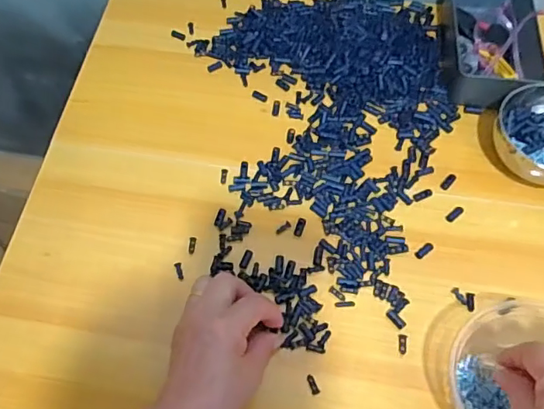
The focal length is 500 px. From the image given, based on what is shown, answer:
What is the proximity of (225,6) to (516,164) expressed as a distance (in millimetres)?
397

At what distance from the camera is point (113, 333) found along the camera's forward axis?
435 mm

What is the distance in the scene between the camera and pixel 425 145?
1.877 feet

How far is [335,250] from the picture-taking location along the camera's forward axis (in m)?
0.500

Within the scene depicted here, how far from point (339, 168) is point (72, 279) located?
297mm

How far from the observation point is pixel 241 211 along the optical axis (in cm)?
51.5

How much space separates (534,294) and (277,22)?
415mm

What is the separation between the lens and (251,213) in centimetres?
51.5

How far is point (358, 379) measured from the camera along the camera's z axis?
0.440 meters

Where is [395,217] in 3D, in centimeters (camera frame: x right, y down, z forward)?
(12.0, 1.4, 52.4)

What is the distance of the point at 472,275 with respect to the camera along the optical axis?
0.503 meters

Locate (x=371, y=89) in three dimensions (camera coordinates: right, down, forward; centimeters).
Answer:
(10.9, -13.0, 59.8)

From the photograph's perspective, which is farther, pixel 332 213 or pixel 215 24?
pixel 215 24

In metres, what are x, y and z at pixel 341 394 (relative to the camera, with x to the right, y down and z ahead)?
(0.056, 0.162, 0.431)

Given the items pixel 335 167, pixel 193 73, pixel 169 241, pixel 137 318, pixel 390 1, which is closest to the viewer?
pixel 137 318

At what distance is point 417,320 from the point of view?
1.541 ft

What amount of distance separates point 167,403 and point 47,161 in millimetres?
299

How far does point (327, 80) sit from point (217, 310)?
1.073 feet

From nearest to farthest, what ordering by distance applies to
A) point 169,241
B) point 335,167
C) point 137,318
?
1. point 137,318
2. point 169,241
3. point 335,167

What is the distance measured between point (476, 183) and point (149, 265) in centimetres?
34.6

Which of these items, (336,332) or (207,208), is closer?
(336,332)

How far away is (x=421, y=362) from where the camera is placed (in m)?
0.452
